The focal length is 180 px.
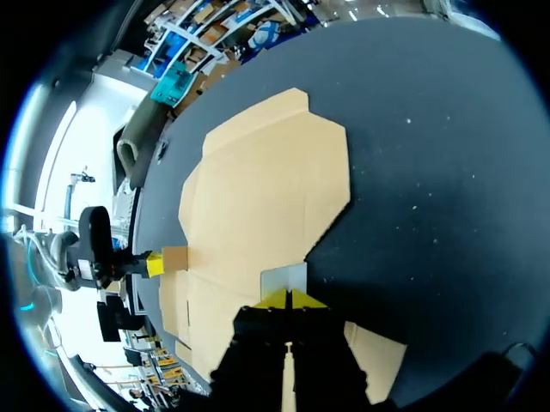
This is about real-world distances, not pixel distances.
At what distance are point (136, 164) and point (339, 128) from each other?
196.1cm

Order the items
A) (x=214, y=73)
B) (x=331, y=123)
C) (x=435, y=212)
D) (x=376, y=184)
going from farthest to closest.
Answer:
(x=214, y=73), (x=331, y=123), (x=376, y=184), (x=435, y=212)

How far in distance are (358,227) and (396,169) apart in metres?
0.050

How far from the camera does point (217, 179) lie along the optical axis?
0.716 feet

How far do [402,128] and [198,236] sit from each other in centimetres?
25.6

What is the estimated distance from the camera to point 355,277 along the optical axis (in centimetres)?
11.0

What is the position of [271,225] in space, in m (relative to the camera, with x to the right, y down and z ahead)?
(-0.013, 0.005, 0.155)

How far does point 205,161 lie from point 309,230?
0.209m

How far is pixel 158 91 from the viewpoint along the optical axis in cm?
108.4

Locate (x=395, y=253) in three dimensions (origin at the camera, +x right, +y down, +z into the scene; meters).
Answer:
(0.069, 0.021, 0.098)

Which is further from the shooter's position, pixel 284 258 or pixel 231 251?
pixel 231 251

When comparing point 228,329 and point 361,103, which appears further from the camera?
point 228,329

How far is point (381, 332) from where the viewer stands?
9.0cm

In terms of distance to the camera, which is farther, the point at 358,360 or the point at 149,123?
the point at 149,123

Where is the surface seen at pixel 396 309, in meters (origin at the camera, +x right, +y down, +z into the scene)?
(0.070, 0.057, 0.089)

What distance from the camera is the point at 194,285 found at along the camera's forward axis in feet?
0.705

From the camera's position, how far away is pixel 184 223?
25.2 centimetres

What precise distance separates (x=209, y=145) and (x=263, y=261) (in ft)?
0.692

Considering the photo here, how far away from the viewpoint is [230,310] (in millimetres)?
168

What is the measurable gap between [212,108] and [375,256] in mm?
390

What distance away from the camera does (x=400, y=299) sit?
0.090 m

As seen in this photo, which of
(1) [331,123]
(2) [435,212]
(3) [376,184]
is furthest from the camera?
(1) [331,123]

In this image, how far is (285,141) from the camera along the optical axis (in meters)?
0.164
